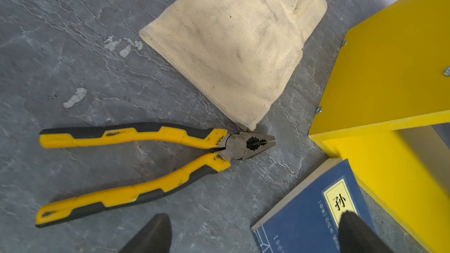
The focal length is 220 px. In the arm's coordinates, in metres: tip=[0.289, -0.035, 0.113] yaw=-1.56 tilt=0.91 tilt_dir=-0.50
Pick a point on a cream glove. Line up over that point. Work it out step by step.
Cream glove: at (231, 34)
Spot straight below the gripper: (180, 203)
Error right in the image ≈ 0.038 m
Error up in the image ≈ 0.154 m
Image right, in the arm's axes = (cos(yaw), sin(yaw)) = (cos(-1.56), sin(-1.56)) = (0.011, -1.000)
Image up, in the arm's axes = (-sin(yaw), cos(yaw)) = (1.000, 0.011)
Move = error right · image right + error up · image up = 0.038 · (0.011, -1.000) + 0.154 · (1.000, 0.011) = (0.154, -0.036) m
Target = tip + move = (0.289, -0.035) + (0.154, -0.036) = (0.443, -0.071) m
Length of the move = √(0.154² + (-0.036)²) = 0.158 m
Lined up already (within 0.02 m)? 0.158 ≥ 0.02, so no
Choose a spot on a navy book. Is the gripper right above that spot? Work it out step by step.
Navy book: at (296, 232)
Spot straight below the gripper: (180, 203)
Error right in the image ≈ 0.109 m
Error up in the image ≈ -0.030 m
Image right, in the arm's axes = (cos(yaw), sin(yaw)) = (cos(-1.56), sin(-1.56)) = (0.011, -1.000)
Image up, in the arm's axes = (-sin(yaw), cos(yaw)) = (1.000, 0.011)
Move = error right · image right + error up · image up = 0.109 · (0.011, -1.000) + (-0.030) · (1.000, 0.011) = (-0.029, -0.109) m
Target = tip + move = (0.289, -0.035) + (-0.029, -0.109) = (0.260, -0.144) m
Length of the move = √((-0.029)² + (-0.109)²) = 0.113 m
Lined up (within 0.02 m)? 0.113 ≥ 0.02, so no
